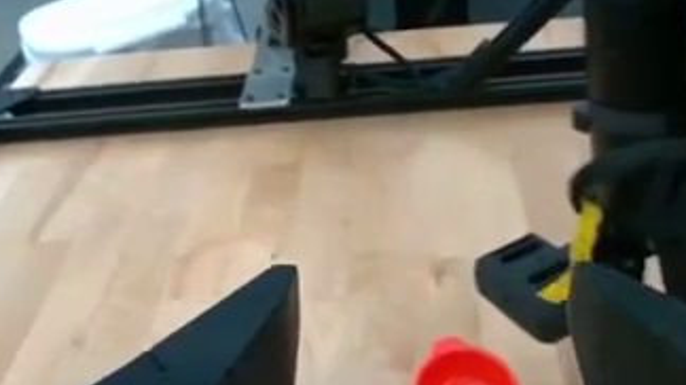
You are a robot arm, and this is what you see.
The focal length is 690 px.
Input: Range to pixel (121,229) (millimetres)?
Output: 605 mm.
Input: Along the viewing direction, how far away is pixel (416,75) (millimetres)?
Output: 709 mm.
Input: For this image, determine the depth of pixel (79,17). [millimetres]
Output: 1571 mm.
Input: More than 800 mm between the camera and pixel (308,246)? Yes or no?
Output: No.
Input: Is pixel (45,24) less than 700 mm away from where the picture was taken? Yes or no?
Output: No.
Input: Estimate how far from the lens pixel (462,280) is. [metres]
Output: 0.509 m.
